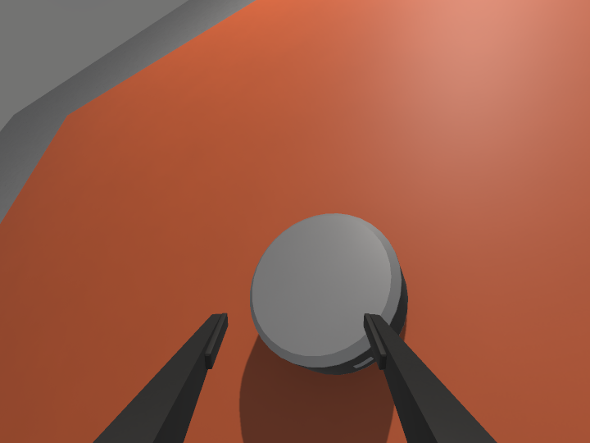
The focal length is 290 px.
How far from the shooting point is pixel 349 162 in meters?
0.237

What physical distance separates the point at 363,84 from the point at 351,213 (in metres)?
0.148

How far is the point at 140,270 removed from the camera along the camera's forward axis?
275 mm

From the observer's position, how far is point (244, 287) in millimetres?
215

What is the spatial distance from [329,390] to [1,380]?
32.0 centimetres

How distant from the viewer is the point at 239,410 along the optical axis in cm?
17.0

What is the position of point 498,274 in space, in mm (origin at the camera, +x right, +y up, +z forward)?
(105, -27, 152)

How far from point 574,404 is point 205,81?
505 mm

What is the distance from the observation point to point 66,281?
0.316m

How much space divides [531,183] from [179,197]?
29.6cm

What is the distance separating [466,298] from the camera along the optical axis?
0.152m

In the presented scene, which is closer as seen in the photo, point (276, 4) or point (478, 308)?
point (478, 308)

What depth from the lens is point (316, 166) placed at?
0.250m

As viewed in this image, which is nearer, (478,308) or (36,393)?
(478,308)

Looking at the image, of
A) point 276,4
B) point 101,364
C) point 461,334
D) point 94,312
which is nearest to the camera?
point 461,334

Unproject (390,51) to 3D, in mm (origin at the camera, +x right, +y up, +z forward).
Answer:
(95, 170, 294)

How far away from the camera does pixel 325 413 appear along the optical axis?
151mm

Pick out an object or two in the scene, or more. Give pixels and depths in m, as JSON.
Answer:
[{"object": "can", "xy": [327, 292], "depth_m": 0.148}]
